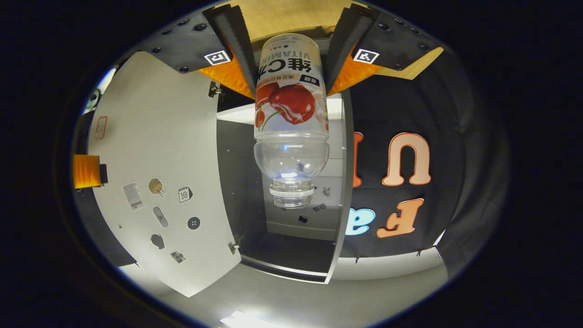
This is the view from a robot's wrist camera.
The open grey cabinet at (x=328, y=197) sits 0.595 meters from the camera.
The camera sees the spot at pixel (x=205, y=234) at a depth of 0.310 meters.
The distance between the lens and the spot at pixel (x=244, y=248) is 0.478 meters.
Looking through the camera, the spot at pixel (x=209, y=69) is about 0.072 meters away.
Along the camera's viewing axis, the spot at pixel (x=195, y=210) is 0.295 meters out.
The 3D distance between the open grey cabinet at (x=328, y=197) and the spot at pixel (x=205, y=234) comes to 0.493 meters.
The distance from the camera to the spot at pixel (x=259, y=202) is 0.644 meters.
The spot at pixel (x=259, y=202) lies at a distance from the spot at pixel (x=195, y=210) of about 0.370 meters.
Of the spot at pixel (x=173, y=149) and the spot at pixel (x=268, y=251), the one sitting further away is the spot at pixel (x=268, y=251).
